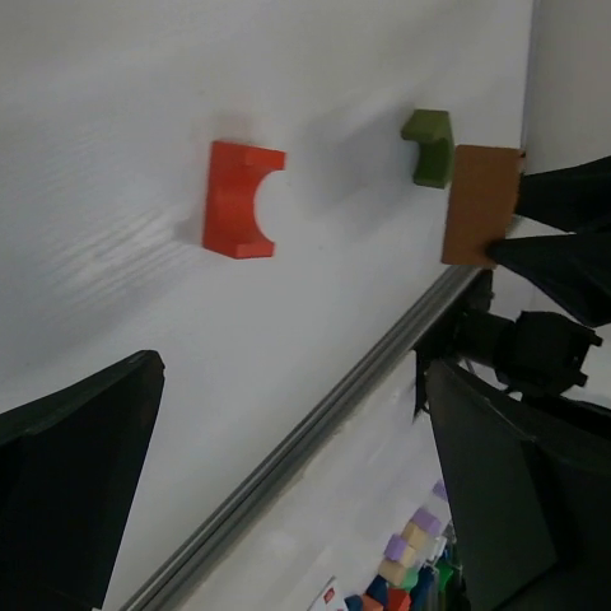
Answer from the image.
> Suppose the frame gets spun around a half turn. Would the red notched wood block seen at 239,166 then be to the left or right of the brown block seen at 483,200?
Right
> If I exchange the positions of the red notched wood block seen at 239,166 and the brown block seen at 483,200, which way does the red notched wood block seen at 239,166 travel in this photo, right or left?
Right
